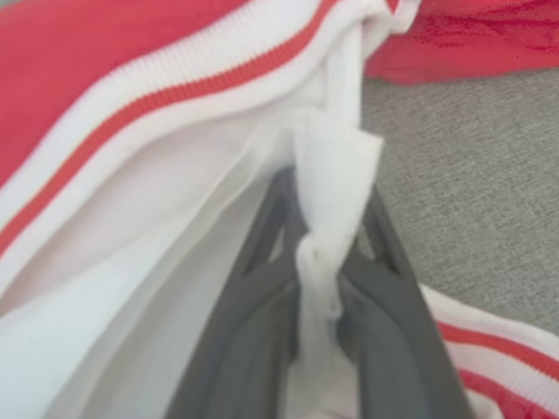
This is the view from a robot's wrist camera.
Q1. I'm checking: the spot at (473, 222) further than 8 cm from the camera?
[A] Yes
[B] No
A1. A

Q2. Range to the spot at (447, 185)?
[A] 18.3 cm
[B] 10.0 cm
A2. A

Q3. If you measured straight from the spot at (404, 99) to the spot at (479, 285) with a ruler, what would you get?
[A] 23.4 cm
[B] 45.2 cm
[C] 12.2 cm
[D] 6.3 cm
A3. D

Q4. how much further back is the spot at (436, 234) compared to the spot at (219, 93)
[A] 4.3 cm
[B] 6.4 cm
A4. A

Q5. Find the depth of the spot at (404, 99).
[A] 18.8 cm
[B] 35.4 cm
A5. A

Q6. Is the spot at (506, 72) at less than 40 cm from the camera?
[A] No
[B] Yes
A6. B

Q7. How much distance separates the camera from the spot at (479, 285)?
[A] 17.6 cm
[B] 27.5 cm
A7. A

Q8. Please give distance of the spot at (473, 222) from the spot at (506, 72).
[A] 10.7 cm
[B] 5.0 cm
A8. B

